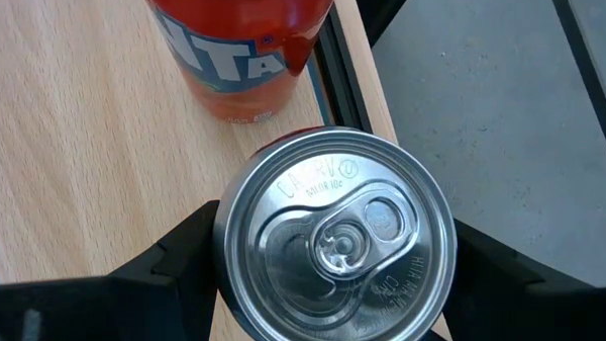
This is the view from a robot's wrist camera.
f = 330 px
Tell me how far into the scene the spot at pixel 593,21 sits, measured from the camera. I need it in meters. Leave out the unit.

1.249

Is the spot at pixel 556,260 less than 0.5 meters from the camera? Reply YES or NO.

NO

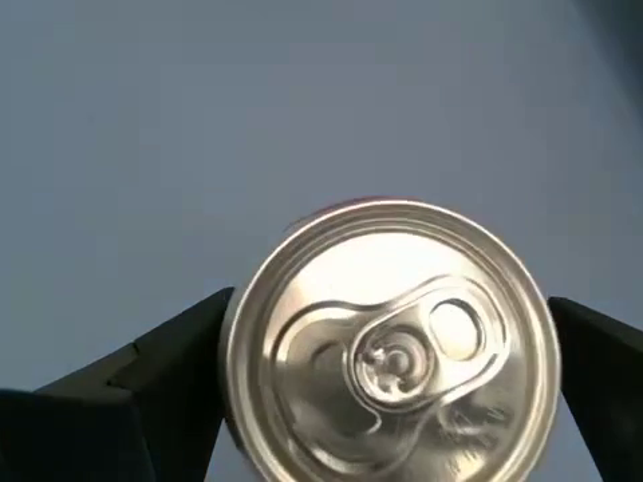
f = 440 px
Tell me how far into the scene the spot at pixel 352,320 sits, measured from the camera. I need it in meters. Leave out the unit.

0.071

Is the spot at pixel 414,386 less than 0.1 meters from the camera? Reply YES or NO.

YES

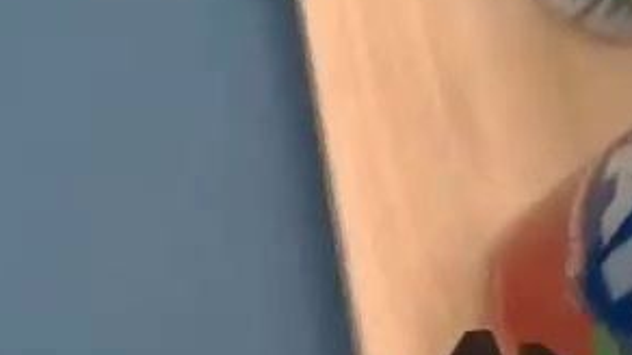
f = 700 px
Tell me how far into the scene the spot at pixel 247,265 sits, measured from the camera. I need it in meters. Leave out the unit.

0.233

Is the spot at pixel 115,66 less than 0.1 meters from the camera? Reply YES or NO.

NO

